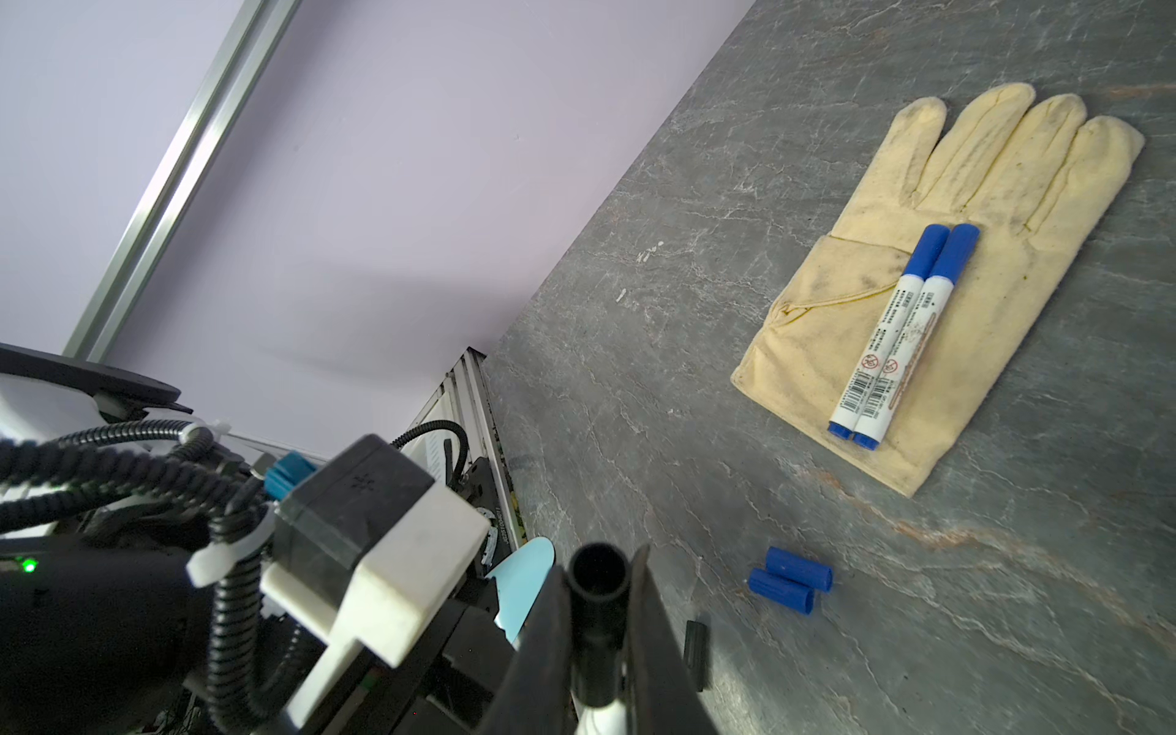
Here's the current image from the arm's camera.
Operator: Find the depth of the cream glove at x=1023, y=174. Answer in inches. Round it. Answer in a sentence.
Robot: In camera coordinates, the cream glove at x=1023, y=174 has a depth of 9 in.
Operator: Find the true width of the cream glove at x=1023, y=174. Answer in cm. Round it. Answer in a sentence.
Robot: The span of the cream glove at x=1023, y=174 from edge to edge is 13 cm.
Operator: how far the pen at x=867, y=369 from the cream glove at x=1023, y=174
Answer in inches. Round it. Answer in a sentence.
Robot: The cream glove at x=1023, y=174 lies at a distance from the pen at x=867, y=369 of about 5 in.
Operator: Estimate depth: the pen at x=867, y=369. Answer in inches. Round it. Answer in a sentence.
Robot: The pen at x=867, y=369 has a depth from the camera of 10 in.
